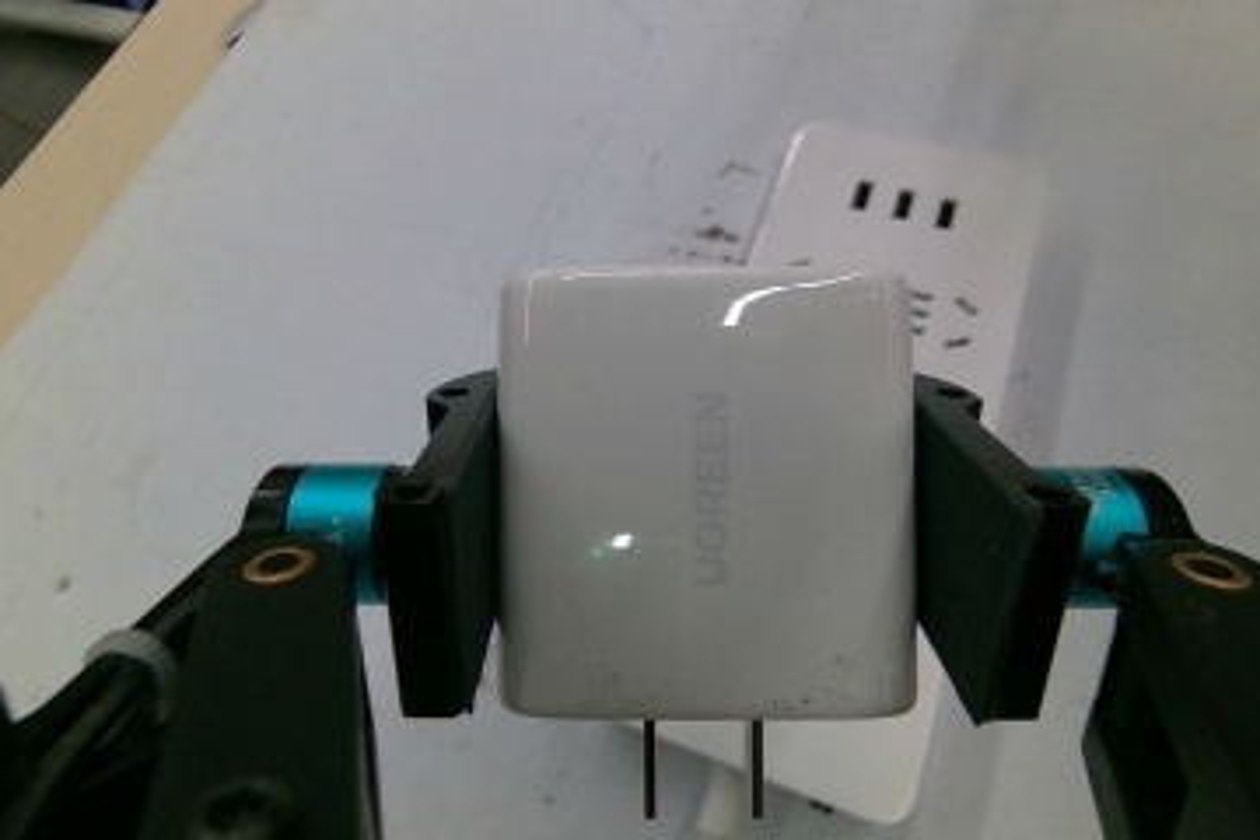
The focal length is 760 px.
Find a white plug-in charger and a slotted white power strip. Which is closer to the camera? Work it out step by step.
White plug-in charger: pixel (705, 411), depth ≈ 7.7 cm
Slotted white power strip: pixel (929, 211), depth ≈ 25.4 cm
Compare the depths: 7.7 < 25.4
Answer: white plug-in charger
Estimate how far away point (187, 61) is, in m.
0.393
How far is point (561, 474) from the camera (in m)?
0.078
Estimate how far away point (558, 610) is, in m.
0.078
